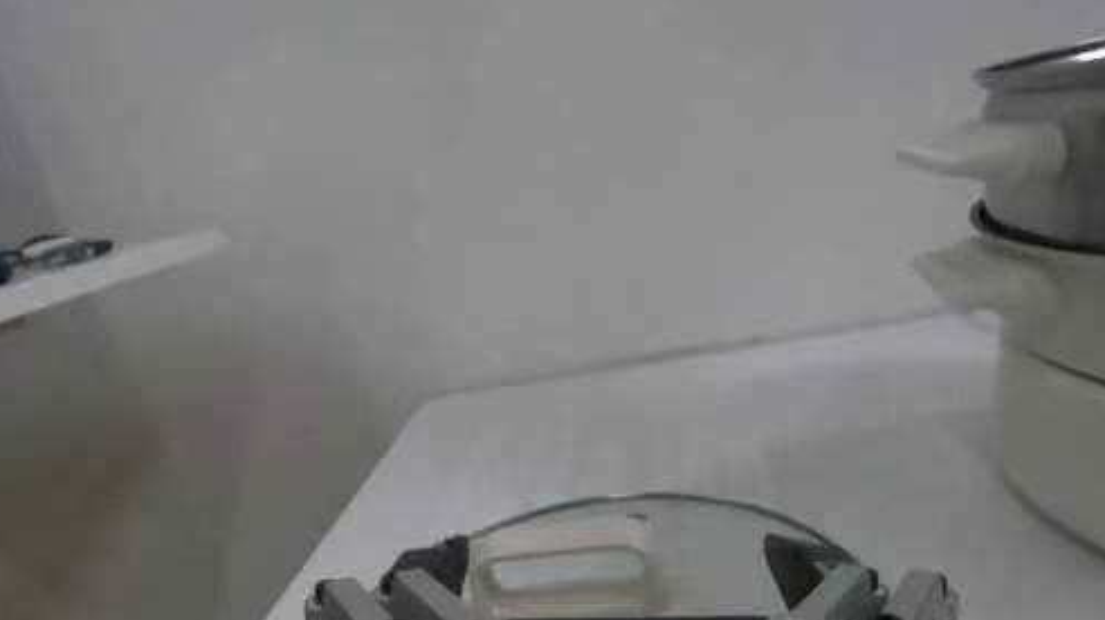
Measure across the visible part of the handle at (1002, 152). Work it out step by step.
Actual size ≈ 7.3 cm
Edges: (899, 149), (1065, 155)
Size in the image = sqrt((1065 - 899)^2 + (155 - 149)^2) = 166 px
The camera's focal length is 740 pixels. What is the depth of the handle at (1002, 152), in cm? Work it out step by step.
Depth = focal length * actual size / size in the image = 740 * 7.3 / 166 = 32.5 cm
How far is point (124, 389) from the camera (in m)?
0.782
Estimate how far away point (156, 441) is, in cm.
80.0
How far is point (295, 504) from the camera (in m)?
0.811
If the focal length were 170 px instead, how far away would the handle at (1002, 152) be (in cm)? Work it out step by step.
Depth = focal length * actual size / size in the image = 170 * 7.3 / 166 = 7.5 cm
